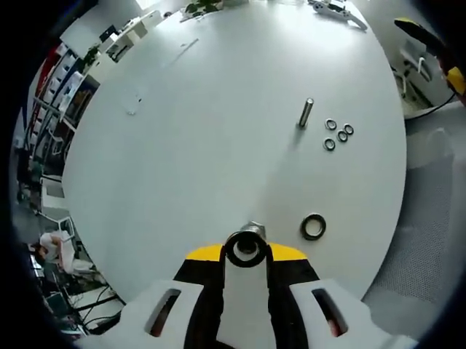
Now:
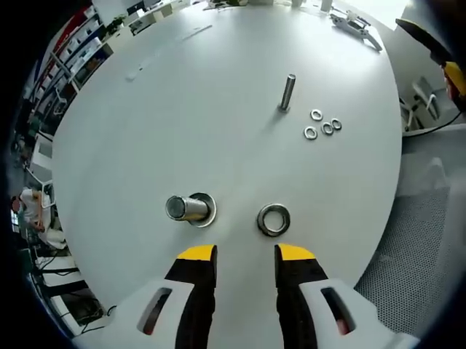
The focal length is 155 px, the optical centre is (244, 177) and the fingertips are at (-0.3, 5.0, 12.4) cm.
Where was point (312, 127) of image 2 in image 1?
[329, 137]
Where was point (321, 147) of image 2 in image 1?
[340, 155]
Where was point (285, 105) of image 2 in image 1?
[303, 122]
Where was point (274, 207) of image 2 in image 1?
[313, 216]
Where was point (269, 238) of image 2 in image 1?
[311, 241]
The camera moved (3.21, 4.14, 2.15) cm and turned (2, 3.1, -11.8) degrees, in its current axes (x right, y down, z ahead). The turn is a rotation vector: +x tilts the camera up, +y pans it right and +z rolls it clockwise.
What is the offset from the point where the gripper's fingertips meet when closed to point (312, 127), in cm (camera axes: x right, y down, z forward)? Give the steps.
Same point in image 1: (329, 137)
Lens distortion: too large to triangulate
Estimated depth ≈ 18.7 cm
Right of the camera ≈ 9.1 cm
Down from the camera ≈ -6.7 cm
From the fingertips = (right, down, depth) − fingertips = (9.1, -6.7, 18.7) − (-0.3, 5.0, 12.4) = (9.4, -11.7, 6.3) cm
Would the fingertips close on that exact spot? no
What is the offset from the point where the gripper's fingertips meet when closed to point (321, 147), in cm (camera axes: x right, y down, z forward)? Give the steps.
Same point in image 1: (340, 155)
Lens distortion: too large to triangulate
Estimated depth ≈ 18.0 cm
Right of the camera ≈ 10.0 cm
Down from the camera ≈ -3.9 cm
From the fingertips = (right, down, depth) − fingertips = (10.0, -3.9, 18.0) − (-0.3, 5.0, 12.4) = (10.3, -8.9, 5.6) cm
Would the fingertips close on that exact spot? no
